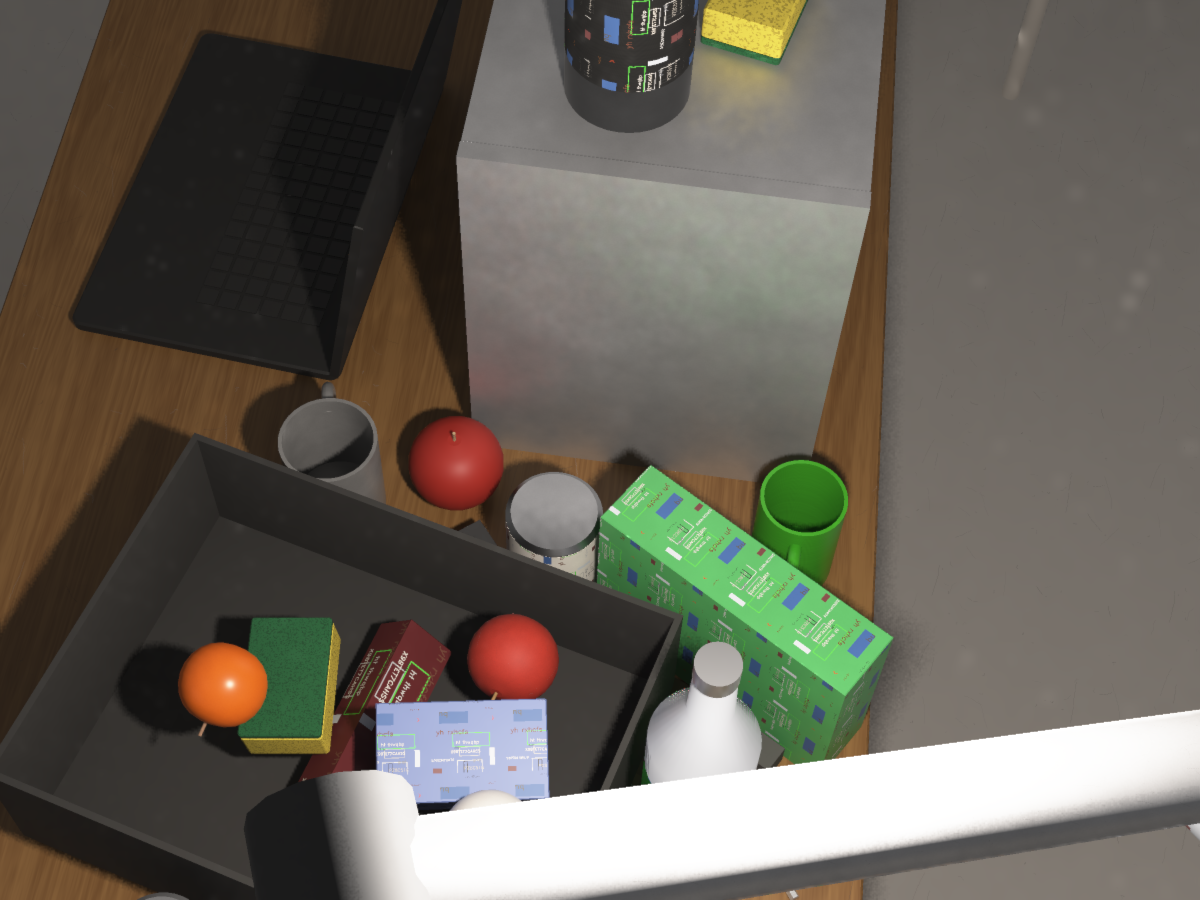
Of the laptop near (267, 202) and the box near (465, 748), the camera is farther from the laptop.
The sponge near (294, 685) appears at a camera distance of 1.4 m.
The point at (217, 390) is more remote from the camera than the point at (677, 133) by 0.3 m.
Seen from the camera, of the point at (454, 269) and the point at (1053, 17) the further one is the point at (1053, 17).
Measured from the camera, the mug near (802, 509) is 1.5 m away.
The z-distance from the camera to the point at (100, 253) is 1.7 m.
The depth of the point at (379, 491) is 1.5 m.
